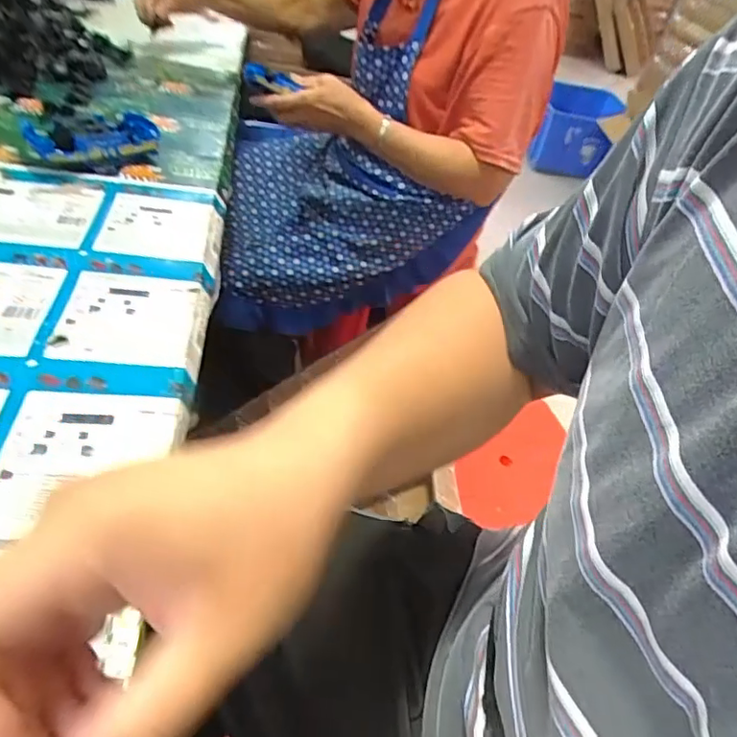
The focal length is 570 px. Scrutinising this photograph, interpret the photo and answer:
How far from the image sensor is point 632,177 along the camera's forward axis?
260 mm

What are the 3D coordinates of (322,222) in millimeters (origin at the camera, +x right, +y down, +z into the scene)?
(-83, -266, 1032)

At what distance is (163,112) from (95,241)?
403 millimetres

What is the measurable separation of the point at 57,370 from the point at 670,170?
0.405 metres

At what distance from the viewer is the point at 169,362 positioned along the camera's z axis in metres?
0.437

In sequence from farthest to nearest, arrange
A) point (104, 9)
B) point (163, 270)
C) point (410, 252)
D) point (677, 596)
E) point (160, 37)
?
point (104, 9) > point (160, 37) > point (410, 252) > point (163, 270) > point (677, 596)

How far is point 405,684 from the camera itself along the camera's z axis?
0.378m

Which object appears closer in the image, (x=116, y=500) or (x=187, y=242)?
(x=116, y=500)

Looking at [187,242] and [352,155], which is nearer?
[187,242]

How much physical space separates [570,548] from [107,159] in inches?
26.30

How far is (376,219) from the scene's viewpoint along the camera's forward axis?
1014 millimetres

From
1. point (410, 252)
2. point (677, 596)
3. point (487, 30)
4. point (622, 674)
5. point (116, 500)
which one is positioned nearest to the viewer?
point (116, 500)

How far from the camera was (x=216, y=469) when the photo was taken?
185 mm

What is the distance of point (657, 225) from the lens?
0.245 meters

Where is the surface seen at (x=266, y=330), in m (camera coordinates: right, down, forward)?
(-0.200, -0.074, 1.112)

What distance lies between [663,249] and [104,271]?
45.6 centimetres

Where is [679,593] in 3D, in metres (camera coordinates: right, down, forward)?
(0.113, 0.081, 0.205)

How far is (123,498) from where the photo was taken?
16.5 cm

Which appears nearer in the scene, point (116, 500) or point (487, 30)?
point (116, 500)

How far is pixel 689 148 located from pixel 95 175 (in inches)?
24.93

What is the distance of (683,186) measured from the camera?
0.769ft

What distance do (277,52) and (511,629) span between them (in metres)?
2.374

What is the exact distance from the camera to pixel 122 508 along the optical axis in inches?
6.44
